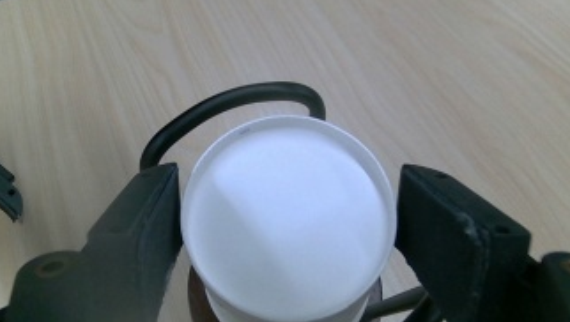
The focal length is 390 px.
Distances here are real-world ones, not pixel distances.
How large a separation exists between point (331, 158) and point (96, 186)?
21.4 cm

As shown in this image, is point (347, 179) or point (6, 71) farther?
point (6, 71)

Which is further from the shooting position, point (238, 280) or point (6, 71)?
point (6, 71)

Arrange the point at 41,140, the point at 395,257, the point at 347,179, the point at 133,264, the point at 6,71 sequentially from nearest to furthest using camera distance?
the point at 133,264, the point at 347,179, the point at 395,257, the point at 41,140, the point at 6,71

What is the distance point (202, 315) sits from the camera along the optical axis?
8.10 inches

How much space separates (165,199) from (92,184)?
0.655 feet

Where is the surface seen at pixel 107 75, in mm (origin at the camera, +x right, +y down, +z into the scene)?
(-140, -68, 293)

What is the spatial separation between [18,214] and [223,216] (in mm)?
145

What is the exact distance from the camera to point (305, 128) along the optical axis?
93 millimetres

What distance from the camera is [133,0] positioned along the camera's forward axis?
1.074 ft

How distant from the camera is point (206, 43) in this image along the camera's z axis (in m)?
0.305

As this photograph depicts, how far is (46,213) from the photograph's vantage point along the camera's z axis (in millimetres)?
244

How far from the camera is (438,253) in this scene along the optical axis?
0.270 feet

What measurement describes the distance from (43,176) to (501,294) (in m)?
0.278

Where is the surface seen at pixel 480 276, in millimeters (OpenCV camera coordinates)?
(34, 21, 71)

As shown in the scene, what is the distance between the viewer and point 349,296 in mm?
77

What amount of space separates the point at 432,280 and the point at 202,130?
21.2 cm

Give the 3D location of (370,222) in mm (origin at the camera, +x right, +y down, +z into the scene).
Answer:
(18, 13, 84)

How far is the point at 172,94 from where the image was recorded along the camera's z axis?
283 mm

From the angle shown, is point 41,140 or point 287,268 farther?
point 41,140

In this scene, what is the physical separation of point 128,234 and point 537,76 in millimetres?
309

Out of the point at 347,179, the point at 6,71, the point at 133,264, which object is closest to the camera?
the point at 133,264

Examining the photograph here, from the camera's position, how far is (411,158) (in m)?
0.259
